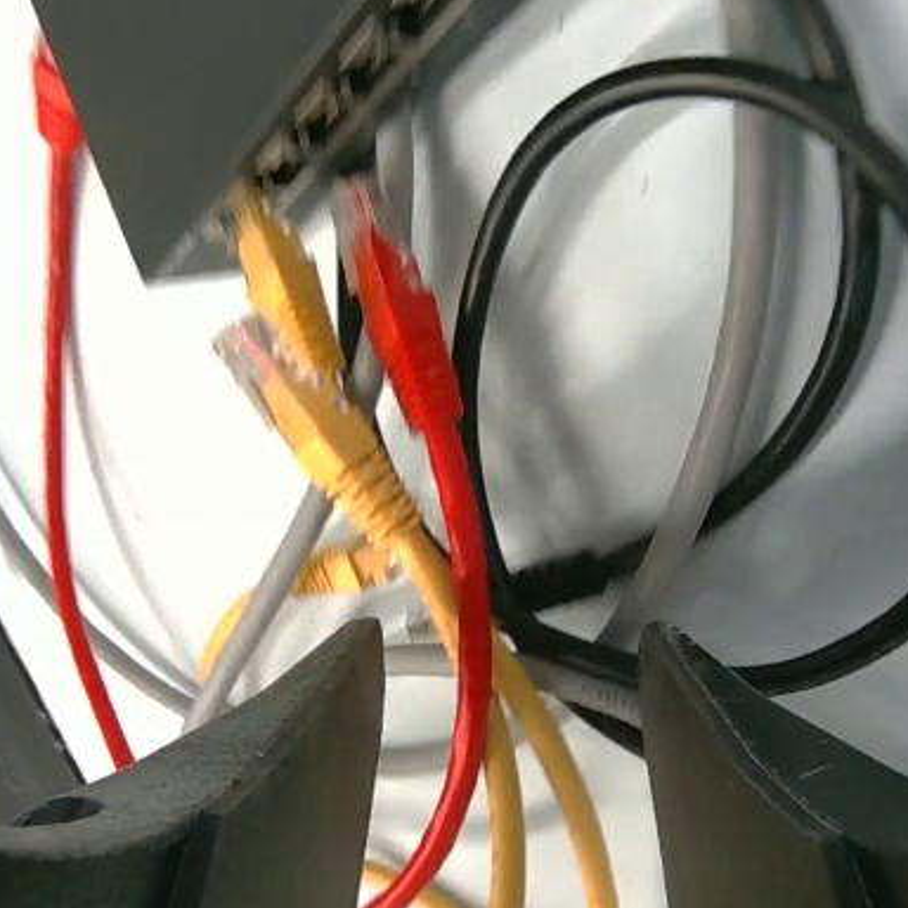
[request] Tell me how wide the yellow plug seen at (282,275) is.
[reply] Roughly 0.014 meters.
